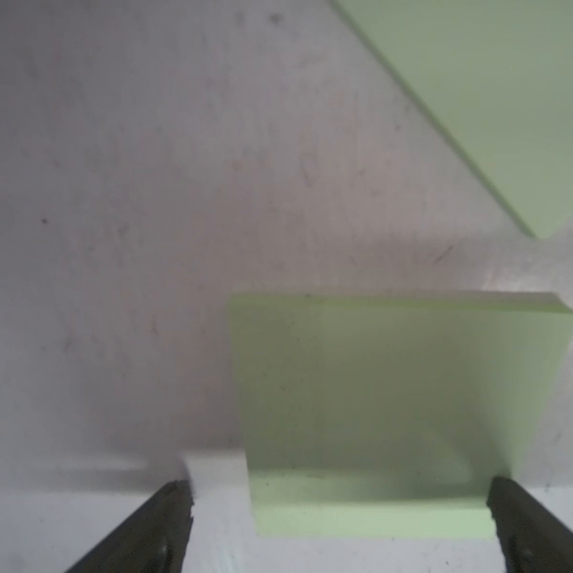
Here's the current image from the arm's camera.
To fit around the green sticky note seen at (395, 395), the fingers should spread 77 mm.
